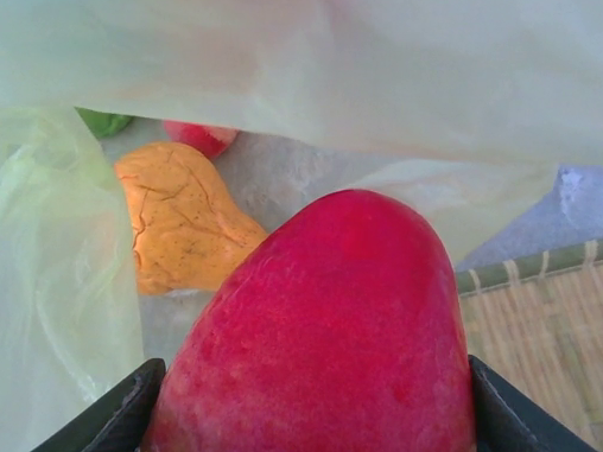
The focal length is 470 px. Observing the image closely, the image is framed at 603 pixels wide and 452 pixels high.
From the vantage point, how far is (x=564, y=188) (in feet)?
0.693

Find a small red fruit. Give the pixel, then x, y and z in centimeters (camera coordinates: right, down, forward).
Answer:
(203,138), at (-5.1, -4.5, 23.9)

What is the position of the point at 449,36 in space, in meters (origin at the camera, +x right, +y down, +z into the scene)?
(0.069, -0.089, 0.215)

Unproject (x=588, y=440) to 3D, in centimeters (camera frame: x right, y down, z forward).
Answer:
(10.7, 8.0, 17.4)

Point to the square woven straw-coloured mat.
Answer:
[570,320]

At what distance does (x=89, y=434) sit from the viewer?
6.5 centimetres

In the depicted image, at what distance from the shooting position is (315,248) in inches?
3.52

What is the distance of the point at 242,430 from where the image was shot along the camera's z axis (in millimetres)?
71

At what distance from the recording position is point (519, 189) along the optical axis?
0.210 m

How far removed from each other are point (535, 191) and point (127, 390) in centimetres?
19.6

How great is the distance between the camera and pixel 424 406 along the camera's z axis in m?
0.074

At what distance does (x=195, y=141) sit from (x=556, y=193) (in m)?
0.176

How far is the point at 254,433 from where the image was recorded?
0.232 ft

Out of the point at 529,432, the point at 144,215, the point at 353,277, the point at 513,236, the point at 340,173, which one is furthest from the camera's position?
the point at 340,173

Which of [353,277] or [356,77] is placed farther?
[356,77]

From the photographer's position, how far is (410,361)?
77mm

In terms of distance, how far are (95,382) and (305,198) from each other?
5.23 inches

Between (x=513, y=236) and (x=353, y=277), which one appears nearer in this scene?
(x=353, y=277)
